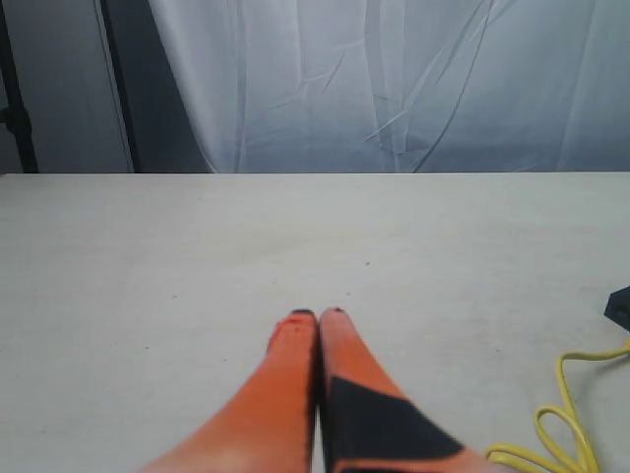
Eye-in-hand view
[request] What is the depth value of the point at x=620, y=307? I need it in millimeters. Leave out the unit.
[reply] 422
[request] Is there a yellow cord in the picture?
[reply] Yes, a yellow cord lies at the lower right.
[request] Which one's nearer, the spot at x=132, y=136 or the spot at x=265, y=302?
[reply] spot at x=265, y=302
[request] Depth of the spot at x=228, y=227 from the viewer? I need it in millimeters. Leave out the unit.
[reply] 586
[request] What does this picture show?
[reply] It shows orange and black gripper fingers over a mostly bare pale table, with a looped yellow cord and part of a dark object at the right and a greyish sheet hanging behind.
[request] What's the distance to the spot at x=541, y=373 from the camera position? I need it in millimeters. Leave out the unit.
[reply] 384
